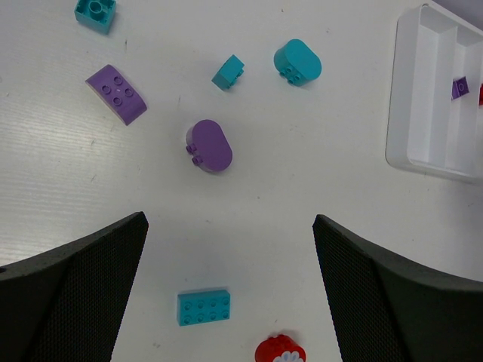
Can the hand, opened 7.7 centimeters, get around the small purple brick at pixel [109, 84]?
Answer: yes
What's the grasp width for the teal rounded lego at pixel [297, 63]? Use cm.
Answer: 5.9 centimeters
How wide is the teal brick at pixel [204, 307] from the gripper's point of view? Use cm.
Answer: 3.6 centimeters
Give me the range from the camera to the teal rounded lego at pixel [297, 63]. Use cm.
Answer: 39.0 centimeters
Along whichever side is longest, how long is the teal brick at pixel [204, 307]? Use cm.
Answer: 6.3 centimeters
